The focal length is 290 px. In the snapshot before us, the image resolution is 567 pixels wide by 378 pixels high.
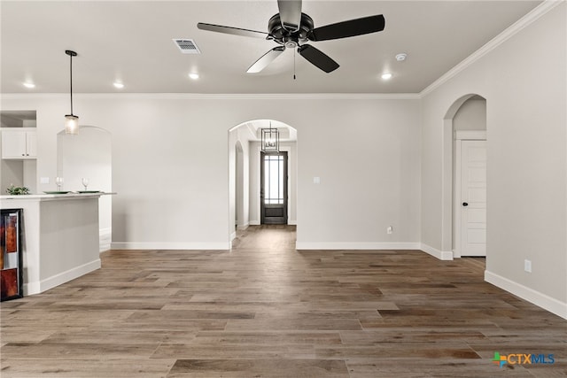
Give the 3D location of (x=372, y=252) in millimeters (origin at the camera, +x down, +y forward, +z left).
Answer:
(1117, 5078, -1560)

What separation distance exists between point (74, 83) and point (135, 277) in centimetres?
344

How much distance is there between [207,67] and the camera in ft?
13.7

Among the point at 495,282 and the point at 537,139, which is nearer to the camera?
the point at 537,139

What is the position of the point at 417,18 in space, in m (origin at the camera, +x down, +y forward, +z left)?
(-1.74, 2.95, -1.36)

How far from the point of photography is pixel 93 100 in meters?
5.36

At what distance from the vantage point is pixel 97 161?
749 centimetres

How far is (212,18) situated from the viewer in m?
2.94

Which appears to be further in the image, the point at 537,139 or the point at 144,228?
the point at 144,228

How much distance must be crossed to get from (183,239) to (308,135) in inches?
120

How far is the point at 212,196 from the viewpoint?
5.43 m

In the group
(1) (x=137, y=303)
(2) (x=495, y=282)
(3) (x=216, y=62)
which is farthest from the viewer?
(3) (x=216, y=62)

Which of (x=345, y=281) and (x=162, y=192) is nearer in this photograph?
(x=345, y=281)

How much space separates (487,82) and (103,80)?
217 inches

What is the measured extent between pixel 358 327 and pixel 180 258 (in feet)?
10.9

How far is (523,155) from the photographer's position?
298 centimetres

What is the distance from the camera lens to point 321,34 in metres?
2.46

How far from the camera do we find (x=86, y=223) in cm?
388

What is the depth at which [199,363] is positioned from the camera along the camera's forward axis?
188 cm

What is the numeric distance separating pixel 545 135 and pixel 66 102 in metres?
7.08

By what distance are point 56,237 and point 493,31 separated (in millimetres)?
5438

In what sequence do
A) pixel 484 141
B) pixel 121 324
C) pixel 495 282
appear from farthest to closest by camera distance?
pixel 484 141 > pixel 495 282 > pixel 121 324

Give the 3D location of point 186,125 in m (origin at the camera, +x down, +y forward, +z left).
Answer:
(-1.19, 5.42, 1.81)
